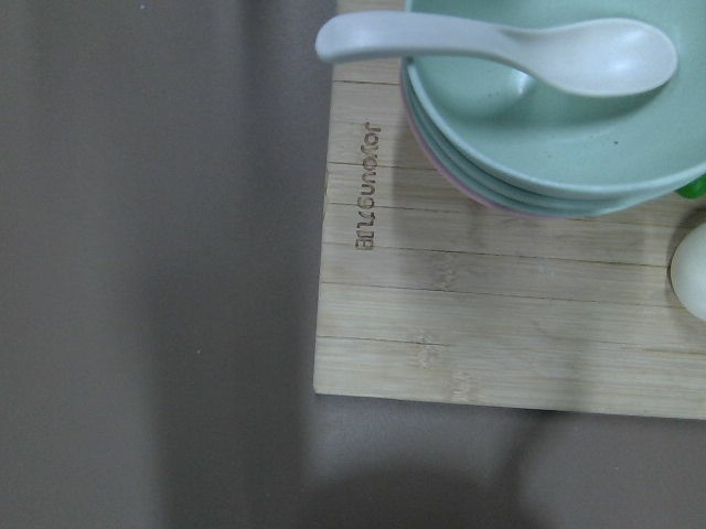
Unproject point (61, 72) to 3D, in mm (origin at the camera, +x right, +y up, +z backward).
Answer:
(-171, 112, -297)

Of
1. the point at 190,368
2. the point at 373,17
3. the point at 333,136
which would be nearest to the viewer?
the point at 373,17

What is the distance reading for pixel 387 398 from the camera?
11.88 inches

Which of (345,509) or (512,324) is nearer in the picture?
(512,324)

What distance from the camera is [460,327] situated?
28.7 centimetres

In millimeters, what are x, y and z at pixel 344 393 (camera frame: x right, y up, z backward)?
(-5, -75, -290)

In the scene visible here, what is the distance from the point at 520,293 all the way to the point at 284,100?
0.17 meters

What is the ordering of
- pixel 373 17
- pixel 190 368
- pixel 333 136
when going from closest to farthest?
1. pixel 373 17
2. pixel 333 136
3. pixel 190 368

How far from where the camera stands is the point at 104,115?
0.30 meters

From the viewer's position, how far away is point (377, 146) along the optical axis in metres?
0.28

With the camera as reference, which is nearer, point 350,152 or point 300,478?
point 350,152

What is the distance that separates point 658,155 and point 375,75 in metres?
0.15

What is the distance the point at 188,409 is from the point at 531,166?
234 mm

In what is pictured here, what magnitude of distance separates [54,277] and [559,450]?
31.7 cm

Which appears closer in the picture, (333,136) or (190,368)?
(333,136)

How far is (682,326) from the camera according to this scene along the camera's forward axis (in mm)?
286

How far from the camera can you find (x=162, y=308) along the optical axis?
11.91 inches

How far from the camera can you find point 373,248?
0.28m

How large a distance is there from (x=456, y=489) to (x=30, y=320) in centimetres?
27.4

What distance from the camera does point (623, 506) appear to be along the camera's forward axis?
30.3 cm

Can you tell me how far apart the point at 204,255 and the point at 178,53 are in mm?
118

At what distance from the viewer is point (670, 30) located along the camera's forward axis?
0.698ft

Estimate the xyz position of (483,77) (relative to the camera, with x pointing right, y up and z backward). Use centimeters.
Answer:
(5.7, 8.2, -22.6)
